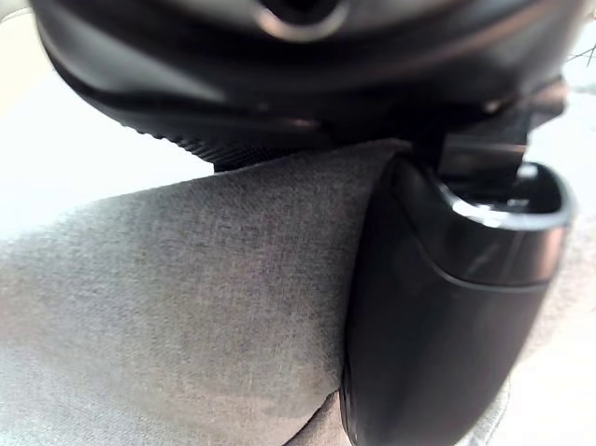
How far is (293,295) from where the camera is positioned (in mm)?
66

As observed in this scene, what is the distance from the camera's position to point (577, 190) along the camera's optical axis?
0.230 feet

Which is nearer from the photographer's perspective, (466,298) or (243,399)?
(466,298)

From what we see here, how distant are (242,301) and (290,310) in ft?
0.039

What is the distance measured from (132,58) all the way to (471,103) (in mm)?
57

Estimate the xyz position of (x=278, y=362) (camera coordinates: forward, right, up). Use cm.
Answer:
(7.0, -0.5, -3.6)

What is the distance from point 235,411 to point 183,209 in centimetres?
5.7

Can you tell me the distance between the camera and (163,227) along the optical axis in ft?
0.213

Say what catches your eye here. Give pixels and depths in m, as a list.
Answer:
- fabric (213,308): 0.067 m

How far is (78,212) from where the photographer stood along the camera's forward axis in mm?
68

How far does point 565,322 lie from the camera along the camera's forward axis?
0.099 meters

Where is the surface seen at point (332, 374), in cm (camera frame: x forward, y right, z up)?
(7.4, 0.9, -4.2)

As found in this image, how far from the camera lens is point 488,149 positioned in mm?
47

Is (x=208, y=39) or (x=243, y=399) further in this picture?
(x=243, y=399)

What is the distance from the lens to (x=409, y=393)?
5.8cm

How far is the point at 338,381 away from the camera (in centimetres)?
7.5

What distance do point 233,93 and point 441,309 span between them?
54 millimetres
